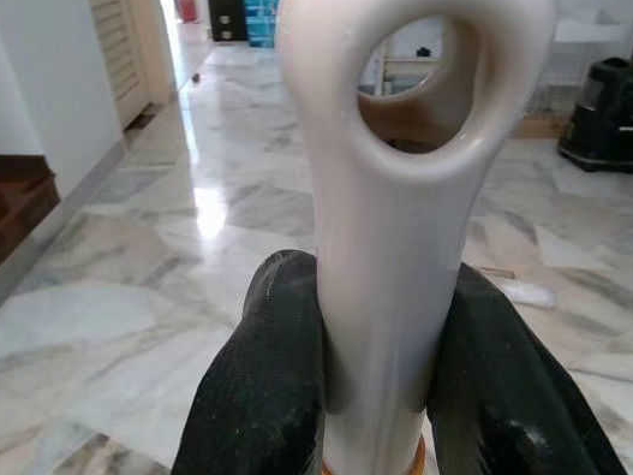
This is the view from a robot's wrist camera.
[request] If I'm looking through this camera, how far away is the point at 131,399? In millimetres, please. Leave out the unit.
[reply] 1053
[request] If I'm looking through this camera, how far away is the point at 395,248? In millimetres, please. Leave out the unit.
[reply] 62
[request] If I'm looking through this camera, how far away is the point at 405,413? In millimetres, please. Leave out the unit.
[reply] 84
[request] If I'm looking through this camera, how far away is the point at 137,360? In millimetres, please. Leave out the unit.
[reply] 1148
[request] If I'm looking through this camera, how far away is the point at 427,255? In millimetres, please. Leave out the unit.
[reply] 63
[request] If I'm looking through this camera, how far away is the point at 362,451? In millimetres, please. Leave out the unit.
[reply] 90
